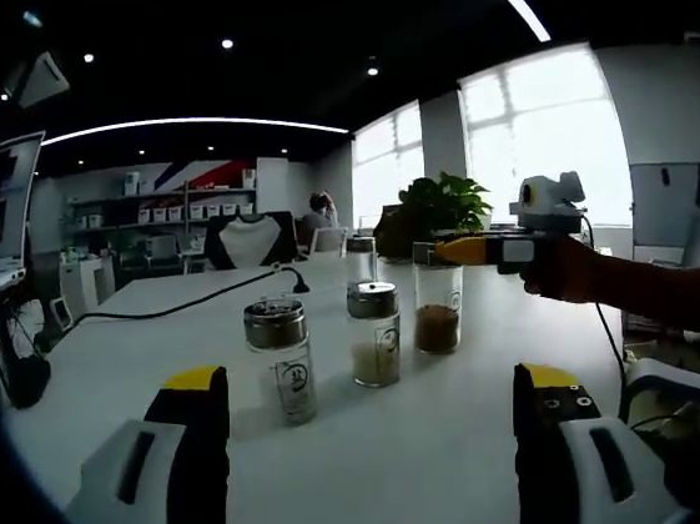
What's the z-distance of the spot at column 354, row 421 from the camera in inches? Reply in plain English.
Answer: About 6.7 in.
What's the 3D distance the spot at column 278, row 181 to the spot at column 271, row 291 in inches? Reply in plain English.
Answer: Around 196.1 in, point to point.
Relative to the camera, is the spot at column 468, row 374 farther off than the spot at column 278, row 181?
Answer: No
